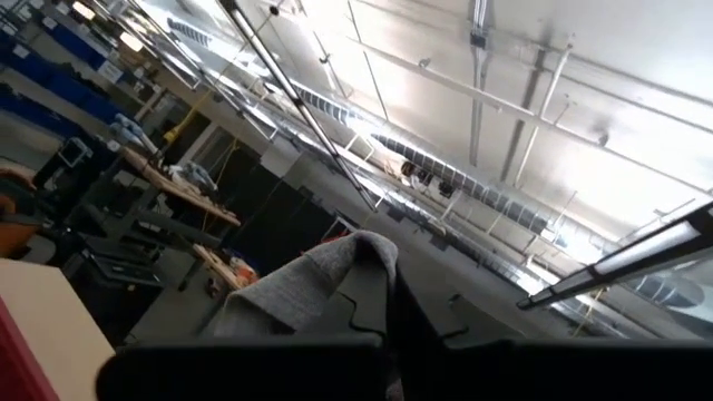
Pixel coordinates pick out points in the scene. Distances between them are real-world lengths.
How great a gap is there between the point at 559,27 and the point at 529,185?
1.637 metres

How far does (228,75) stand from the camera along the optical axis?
194.98 inches

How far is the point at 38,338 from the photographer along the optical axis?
0.867 metres

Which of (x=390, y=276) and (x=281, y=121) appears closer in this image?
(x=390, y=276)

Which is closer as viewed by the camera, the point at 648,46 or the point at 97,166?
the point at 648,46

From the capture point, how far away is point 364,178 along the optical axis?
15.057 ft

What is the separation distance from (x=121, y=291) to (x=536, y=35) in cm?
290.2

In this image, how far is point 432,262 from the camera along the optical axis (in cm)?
408.2

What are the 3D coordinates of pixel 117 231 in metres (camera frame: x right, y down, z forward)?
(-2.136, 0.241, 3.159)

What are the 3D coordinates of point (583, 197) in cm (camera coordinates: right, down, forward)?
(178.5, -4.9, 285.0)

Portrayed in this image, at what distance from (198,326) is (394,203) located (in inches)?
98.35

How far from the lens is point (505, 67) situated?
234.2 centimetres

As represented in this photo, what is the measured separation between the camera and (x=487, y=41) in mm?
2249

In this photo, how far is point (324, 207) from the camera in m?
4.535

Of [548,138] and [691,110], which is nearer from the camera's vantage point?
[691,110]

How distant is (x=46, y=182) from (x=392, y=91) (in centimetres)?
351.3

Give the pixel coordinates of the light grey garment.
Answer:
[333,262]

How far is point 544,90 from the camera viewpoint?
7.447 ft
